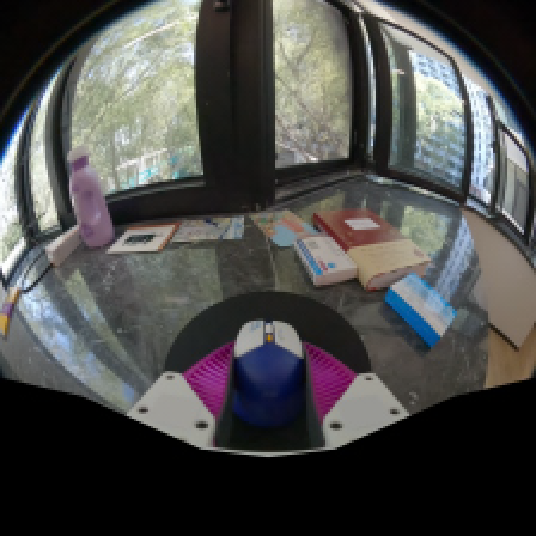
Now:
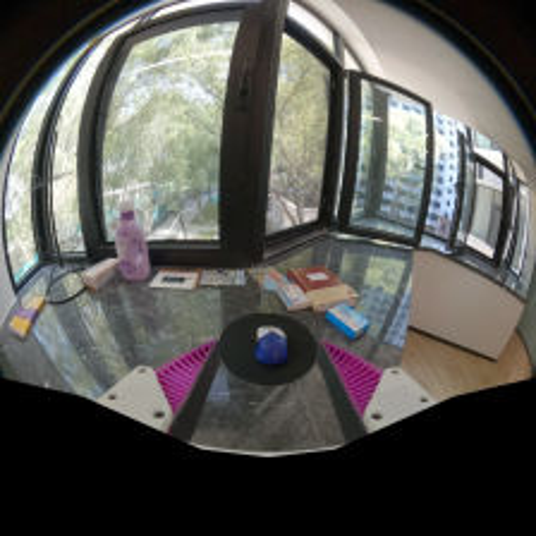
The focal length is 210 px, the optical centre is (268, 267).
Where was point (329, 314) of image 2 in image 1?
[391, 295]
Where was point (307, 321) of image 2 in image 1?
[350, 310]
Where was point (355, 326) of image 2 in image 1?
[438, 323]
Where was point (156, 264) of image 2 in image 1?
[124, 222]
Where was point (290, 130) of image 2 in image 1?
[302, 45]
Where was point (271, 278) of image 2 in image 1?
[286, 227]
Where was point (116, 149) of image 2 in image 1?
[82, 102]
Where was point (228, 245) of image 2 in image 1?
[217, 181]
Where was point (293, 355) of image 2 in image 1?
hidden
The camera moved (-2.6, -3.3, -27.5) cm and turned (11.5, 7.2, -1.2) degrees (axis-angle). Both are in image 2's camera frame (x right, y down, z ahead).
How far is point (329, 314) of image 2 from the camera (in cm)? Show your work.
In image 1: (391, 295)
Lens distortion: too large to triangulate
Estimated depth ≈ 52.8 cm
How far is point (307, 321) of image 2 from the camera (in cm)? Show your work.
In image 1: (350, 310)
Lens distortion: too large to triangulate
Estimated depth ≈ 52.4 cm
